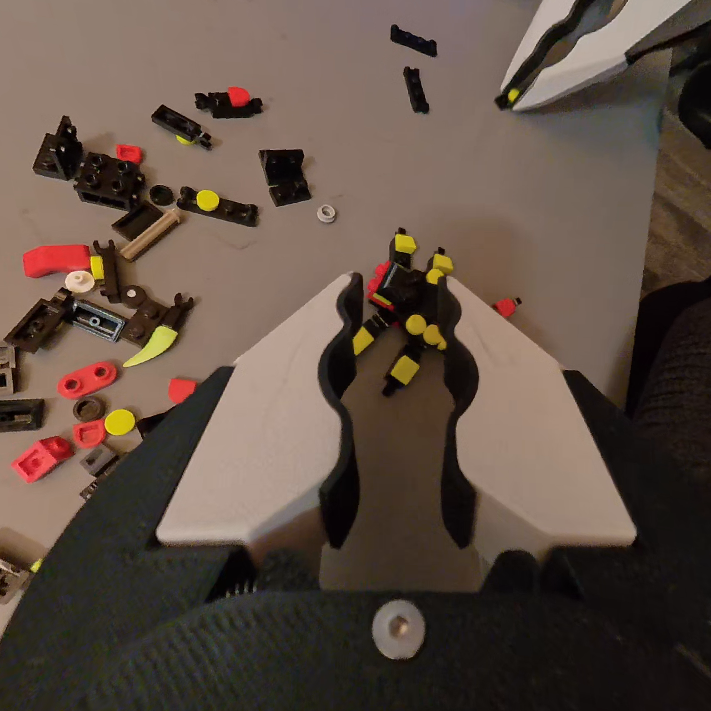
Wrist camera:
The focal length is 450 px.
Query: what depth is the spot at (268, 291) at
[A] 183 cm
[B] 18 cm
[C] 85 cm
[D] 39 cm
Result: [B]
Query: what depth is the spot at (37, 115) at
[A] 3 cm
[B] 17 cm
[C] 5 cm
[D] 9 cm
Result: [B]
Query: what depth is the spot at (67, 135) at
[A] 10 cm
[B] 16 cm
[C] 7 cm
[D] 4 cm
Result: [B]
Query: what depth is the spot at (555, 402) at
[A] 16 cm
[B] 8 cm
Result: [B]
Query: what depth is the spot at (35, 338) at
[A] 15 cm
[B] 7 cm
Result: [A]
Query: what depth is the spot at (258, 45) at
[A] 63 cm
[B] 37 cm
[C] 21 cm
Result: [C]
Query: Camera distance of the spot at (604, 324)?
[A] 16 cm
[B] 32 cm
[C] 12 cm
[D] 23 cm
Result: [D]
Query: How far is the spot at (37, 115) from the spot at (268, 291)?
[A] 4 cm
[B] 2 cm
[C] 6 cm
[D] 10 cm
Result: [D]
